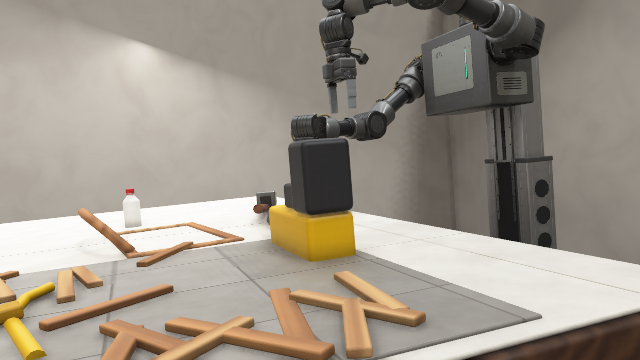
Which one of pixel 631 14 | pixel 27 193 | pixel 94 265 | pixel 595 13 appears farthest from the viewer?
pixel 27 193

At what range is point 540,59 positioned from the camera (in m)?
3.75

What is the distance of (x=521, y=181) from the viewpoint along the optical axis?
168.8cm

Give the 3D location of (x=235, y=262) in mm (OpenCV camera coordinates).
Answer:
(-153, 149, 896)

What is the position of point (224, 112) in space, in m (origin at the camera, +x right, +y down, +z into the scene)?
(-0.786, -0.556, 4.083)

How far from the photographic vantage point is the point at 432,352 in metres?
0.45

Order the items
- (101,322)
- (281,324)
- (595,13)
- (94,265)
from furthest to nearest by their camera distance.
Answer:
(595,13) → (94,265) → (101,322) → (281,324)

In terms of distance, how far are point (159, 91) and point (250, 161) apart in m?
0.91

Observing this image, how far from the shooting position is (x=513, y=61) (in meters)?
1.54

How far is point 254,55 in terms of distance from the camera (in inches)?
163.93

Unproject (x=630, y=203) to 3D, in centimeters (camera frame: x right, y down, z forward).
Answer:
(199.5, 15.1, 318.7)

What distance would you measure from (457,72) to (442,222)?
11.184ft

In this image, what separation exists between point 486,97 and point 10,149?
3.38 meters

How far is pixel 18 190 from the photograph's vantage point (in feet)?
11.69

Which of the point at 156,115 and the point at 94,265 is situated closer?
the point at 94,265

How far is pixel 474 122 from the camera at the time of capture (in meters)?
4.53

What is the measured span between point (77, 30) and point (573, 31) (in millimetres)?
3575

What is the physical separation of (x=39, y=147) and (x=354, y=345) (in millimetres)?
3797

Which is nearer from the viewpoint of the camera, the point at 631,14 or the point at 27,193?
the point at 631,14

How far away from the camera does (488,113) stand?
1813mm

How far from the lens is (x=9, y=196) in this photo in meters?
3.54

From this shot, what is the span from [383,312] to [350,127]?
3.869 ft

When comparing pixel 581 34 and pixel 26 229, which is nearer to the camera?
pixel 26 229
